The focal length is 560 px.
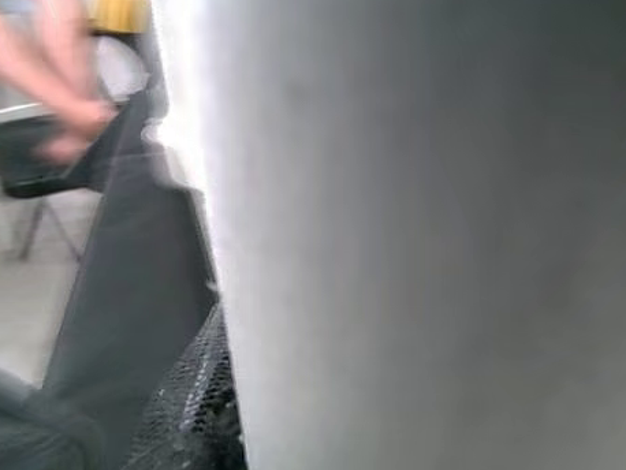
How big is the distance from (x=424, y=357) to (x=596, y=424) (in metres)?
0.019

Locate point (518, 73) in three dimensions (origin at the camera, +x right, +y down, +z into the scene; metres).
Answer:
(0.014, -0.011, 0.037)

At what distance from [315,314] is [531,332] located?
0.062 feet

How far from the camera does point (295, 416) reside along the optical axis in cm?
5.8

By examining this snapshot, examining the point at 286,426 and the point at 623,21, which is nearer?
the point at 623,21

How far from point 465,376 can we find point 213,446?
0.031 meters

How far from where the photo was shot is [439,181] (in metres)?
0.041

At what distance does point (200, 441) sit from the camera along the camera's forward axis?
6.4cm

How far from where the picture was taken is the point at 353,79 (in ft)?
0.131

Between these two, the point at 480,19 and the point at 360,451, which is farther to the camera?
the point at 360,451

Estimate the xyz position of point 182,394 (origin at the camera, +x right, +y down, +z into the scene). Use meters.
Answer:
(-0.015, 0.019, 0.068)

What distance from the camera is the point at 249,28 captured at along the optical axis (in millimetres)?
42

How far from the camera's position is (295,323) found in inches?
2.07

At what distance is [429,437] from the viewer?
0.176 ft

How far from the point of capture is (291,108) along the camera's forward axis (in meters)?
0.043

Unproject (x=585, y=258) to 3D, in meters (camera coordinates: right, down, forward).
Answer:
(0.022, 0.002, 0.042)

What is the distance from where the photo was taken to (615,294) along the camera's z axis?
0.044 meters
